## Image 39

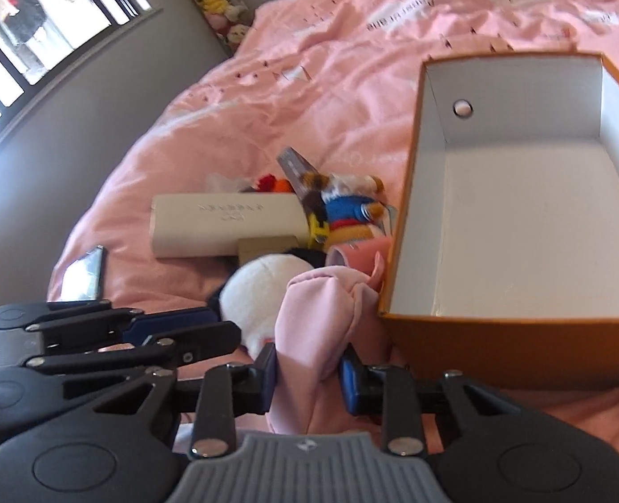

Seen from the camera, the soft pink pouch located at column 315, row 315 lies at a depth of 0.118 m.
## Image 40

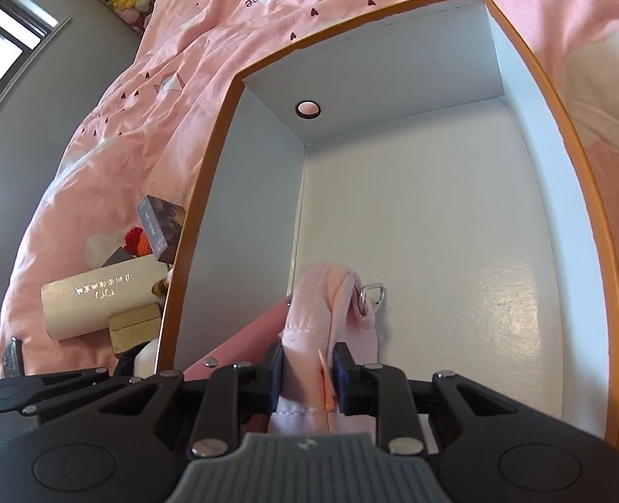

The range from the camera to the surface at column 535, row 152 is 0.185 m.
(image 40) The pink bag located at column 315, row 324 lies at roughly 0.119 m from the camera.
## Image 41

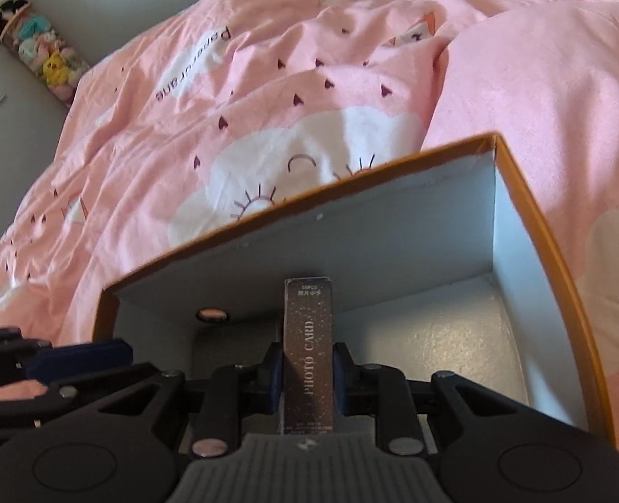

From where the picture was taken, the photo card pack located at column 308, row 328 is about 0.129 m away.
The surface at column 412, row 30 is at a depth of 0.316 m.
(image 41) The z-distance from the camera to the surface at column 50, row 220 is 0.415 m.
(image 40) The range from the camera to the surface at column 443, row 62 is 0.219 m.
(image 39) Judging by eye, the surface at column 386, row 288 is 0.163 m from the camera.
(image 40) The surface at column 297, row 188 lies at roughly 0.308 m from the camera.
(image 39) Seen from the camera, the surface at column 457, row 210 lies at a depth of 0.309 m.
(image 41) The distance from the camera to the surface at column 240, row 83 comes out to 0.366 m.
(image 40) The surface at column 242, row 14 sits 0.490 m from the camera.
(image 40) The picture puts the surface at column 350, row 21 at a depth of 0.200 m.
